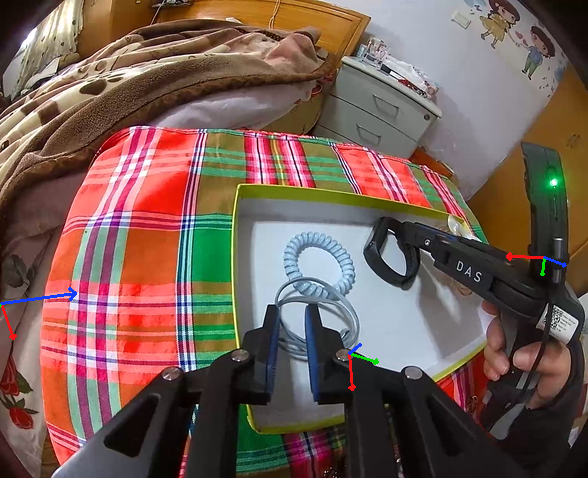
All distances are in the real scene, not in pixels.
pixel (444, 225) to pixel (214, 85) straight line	42.5 cm
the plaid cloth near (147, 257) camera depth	13.2 cm
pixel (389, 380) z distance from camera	6.7 cm
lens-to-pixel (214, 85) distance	30.8 cm
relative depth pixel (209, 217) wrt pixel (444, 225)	-5.4 cm
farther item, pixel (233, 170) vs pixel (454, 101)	pixel (454, 101)
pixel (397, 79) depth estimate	59.2 cm
